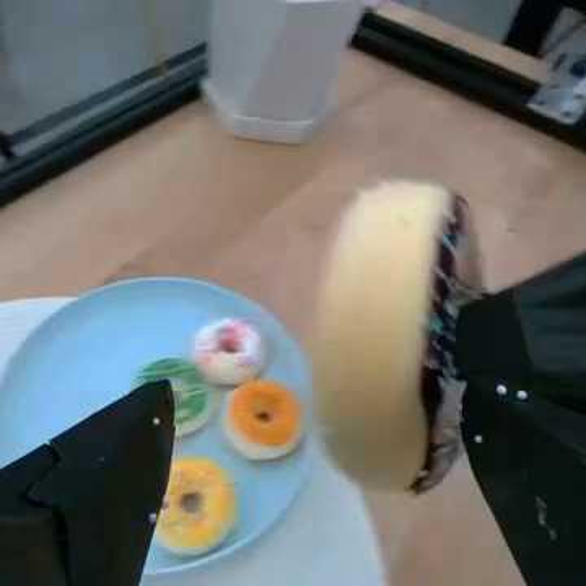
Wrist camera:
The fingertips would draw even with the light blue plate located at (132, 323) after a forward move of 23cm.
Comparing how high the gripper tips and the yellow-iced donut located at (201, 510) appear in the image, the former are higher.
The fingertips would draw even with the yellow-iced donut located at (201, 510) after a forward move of 13cm.
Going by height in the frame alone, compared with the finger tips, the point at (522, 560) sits lower.
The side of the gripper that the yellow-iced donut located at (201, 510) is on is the left.
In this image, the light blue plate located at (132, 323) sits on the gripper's left.
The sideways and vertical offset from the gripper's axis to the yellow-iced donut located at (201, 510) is 4cm to the left and 14cm down.
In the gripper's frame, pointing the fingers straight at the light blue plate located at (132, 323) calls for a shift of 10cm to the left and 8cm down.
